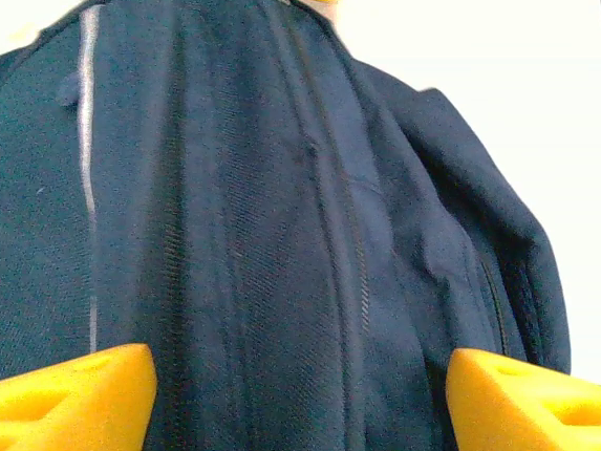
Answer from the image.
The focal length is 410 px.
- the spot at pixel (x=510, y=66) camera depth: 10 in
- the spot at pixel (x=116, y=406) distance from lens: 3 in
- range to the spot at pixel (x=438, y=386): 5 in
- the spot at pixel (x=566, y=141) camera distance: 9 in
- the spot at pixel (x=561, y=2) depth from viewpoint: 10 in
